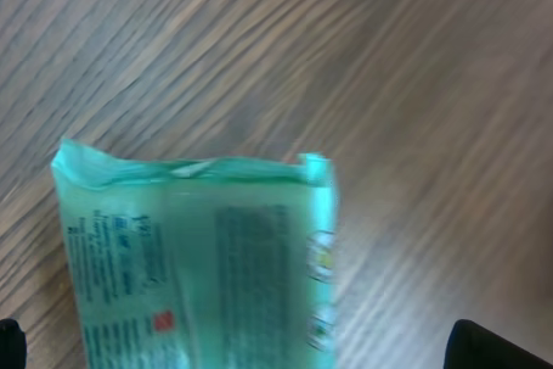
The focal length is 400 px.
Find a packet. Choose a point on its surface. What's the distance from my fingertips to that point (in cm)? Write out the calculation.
Where the fingertips would meet: pixel (225, 343), depth ≈ 9.5 cm
Packet: pixel (199, 236), depth ≈ 9.7 cm
Forward = object depth - fingertip depth = 9.7 - 9.5 = 0.2 cm
Right of the fingertips ≈ -0.6 cm
Down from the fingertips ≈ -2.5 cm
Straight-line distance = √(forward² + right² + down²) = √(0.2² + (-0.6)² + (-2.5)²) = 2.6 cm
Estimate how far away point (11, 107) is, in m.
0.188
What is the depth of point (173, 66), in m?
0.199
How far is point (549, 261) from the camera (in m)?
0.248
